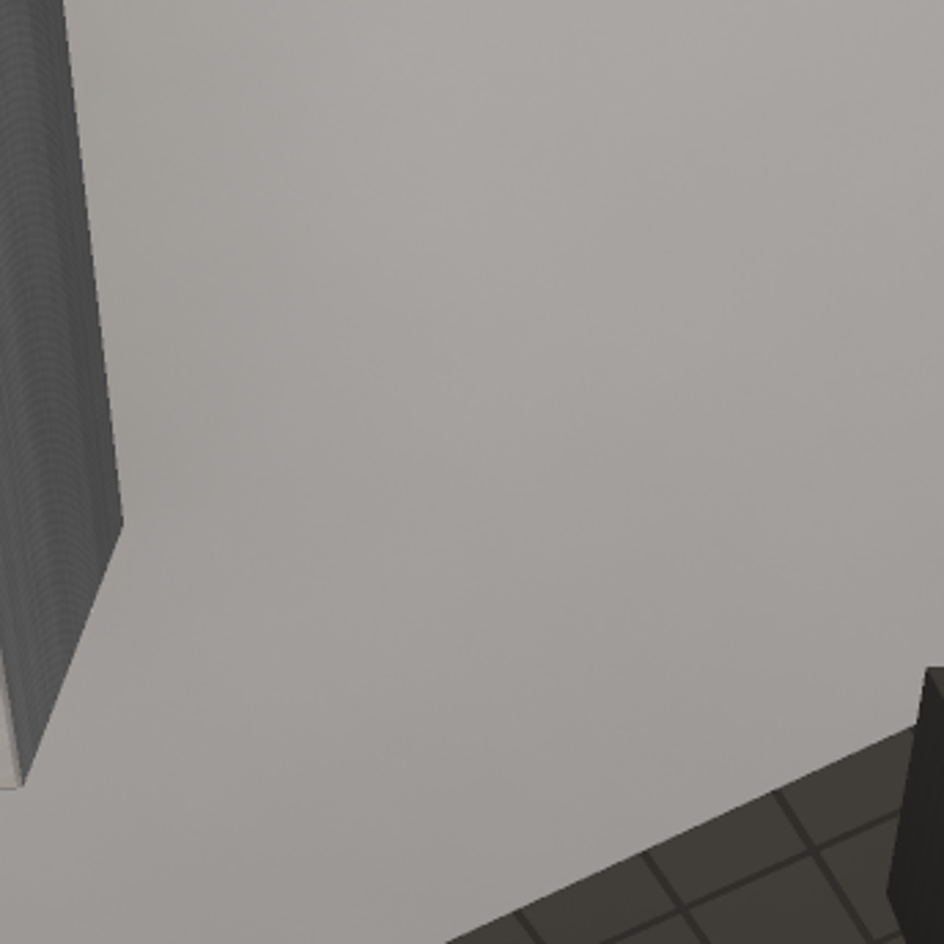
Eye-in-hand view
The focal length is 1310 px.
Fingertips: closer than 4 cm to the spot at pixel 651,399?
nope

